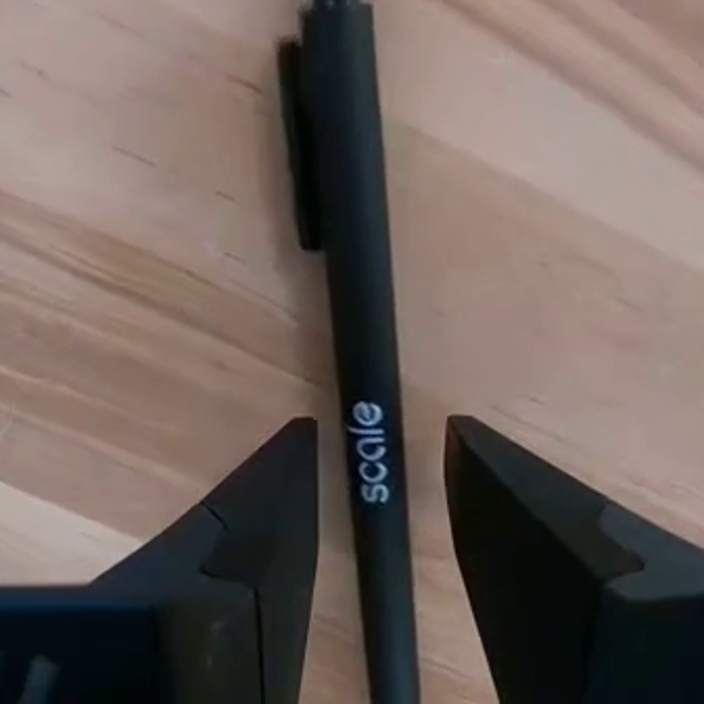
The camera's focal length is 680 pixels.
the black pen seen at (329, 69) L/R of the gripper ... left
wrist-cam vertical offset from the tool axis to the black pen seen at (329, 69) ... up 2 in
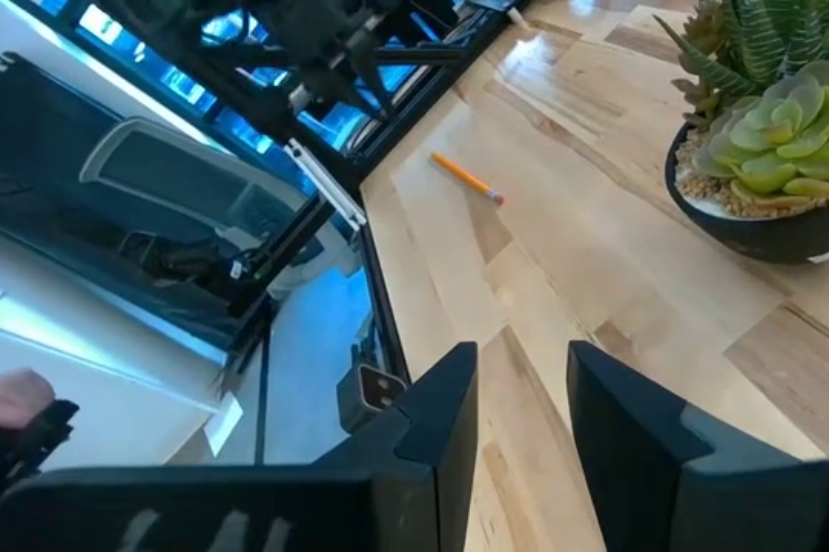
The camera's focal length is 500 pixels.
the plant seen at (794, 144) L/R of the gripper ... right
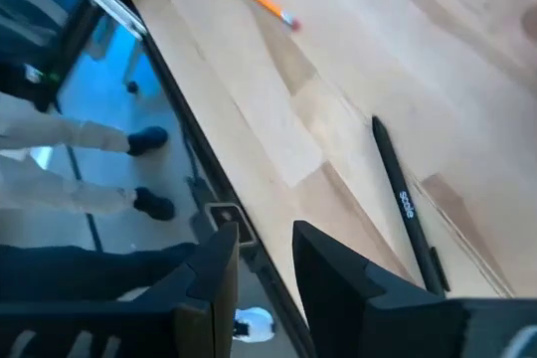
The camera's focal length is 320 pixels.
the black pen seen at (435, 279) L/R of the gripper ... right
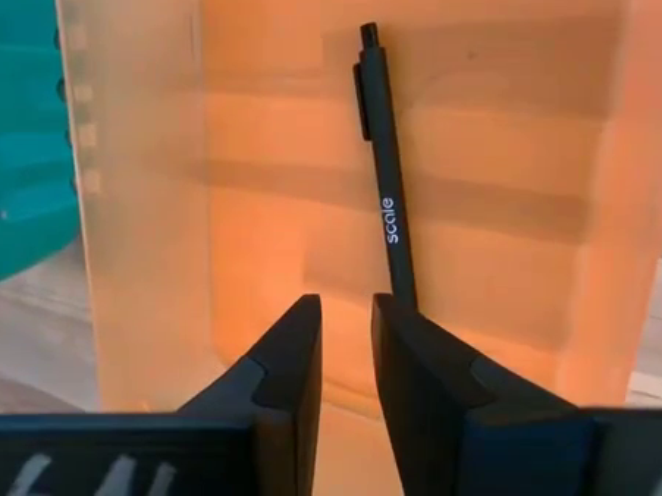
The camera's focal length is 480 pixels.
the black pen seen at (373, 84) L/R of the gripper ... right
